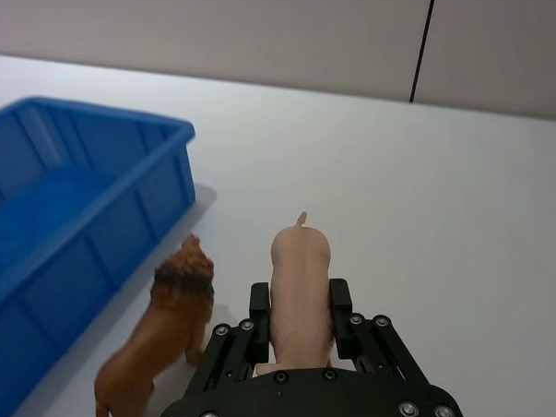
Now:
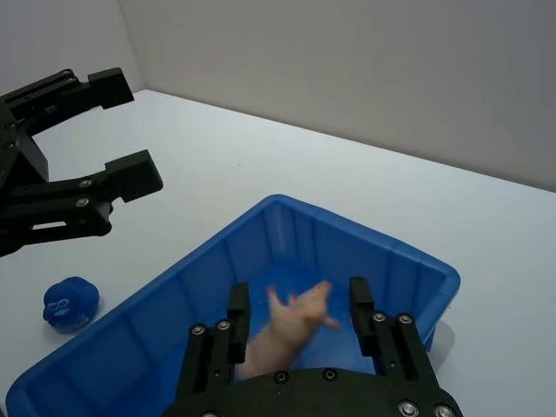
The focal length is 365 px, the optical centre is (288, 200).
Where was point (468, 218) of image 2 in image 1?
[243, 115]
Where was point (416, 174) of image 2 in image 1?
[203, 91]
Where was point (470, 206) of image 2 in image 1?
[245, 106]
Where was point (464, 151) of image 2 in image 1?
[242, 66]
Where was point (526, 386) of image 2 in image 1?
[267, 211]
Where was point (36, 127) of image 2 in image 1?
out of view
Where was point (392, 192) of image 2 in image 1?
[179, 106]
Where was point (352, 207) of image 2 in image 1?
hidden
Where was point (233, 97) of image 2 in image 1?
[12, 43]
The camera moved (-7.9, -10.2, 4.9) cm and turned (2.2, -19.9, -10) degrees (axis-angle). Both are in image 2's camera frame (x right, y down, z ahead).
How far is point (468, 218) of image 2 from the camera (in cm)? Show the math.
Match in image 1: (243, 115)
Lens distortion: small
With the camera's turn undone = (243, 115) rotated by (-2.2, 19.9, 10) degrees = (385, 132)
Shift in y = 132 - 218 = -86 px
Pixels from centre = 132 - 200 = -68 px
Depth = (focal length × move down - pixels from centre × move ahead) / shift = (365 × (-10.2) - (-68) × 4.9) / (-86) = (-3723 - (-333.2)) / (-86) = -3389.8 / (-86) = 39.4 cm
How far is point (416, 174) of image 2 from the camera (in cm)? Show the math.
Match in image 1: (203, 91)
Lens distortion: small
With the camera's turn undone = (203, 91) rotated by (-2.2, 19.9, 10) degrees = (350, 105)
Shift in y = 105 - 174 = -69 px
Pixels from centre = 105 - 200 = -95 px
Depth = (focal length × move down - pixels from centre × move ahead) / shift = (365 × (-10.2) - (-95) × 4.9) / (-69) = (-3723 - (-465.5)) / (-69) = -3257.5 / (-69) = 47.2 cm
